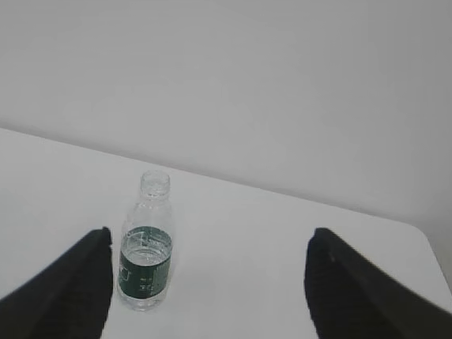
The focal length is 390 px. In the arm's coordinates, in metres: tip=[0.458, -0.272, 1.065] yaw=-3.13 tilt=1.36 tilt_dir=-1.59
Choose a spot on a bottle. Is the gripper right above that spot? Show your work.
Bottle: pixel (146, 242)
Where the gripper would land: below the picture
Offset right in the picture ≈ -0.023 m
Offset up in the picture ≈ 0.194 m
Picture right, in the arm's axes = (cos(yaw), sin(yaw)) = (cos(-3.13), sin(-3.13)) = (-1.000, -0.012)
Picture up, in the arm's axes = (-sin(yaw), cos(yaw)) = (0.012, -1.000)
Move = offset right · picture right + offset up · picture up = -0.023 · (-1.000, -0.012) + 0.194 · (0.012, -1.000) = (0.025, -0.194) m
Target = tip + move = (0.458, -0.272) + (0.025, -0.194) = (0.483, -0.466) m
Distance to move = √(0.025² + (-0.194)²) = 0.196 m
Lined up (within 0.02 m)? 0.196 ≥ 0.02, so no
